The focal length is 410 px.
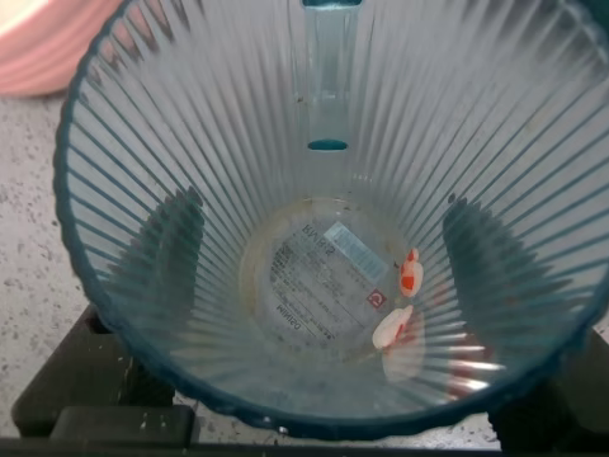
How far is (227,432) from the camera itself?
17.3cm

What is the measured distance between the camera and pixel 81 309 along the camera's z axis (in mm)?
195

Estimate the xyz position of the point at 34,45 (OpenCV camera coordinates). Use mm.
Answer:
(-110, -75, 160)

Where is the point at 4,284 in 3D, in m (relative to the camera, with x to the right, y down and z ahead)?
(-0.155, 0.029, 0.203)

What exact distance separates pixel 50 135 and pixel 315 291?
0.580 feet

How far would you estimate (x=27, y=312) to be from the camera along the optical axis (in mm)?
198

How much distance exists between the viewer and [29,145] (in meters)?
0.222

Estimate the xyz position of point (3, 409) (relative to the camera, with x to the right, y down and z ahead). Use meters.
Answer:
(-0.144, 0.087, 0.187)

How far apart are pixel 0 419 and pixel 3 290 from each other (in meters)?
0.062

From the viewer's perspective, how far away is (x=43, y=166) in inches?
8.56

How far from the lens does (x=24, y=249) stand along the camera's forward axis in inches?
8.13

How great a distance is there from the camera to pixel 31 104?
0.228 meters

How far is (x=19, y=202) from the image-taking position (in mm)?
214

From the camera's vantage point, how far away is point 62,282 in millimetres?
199
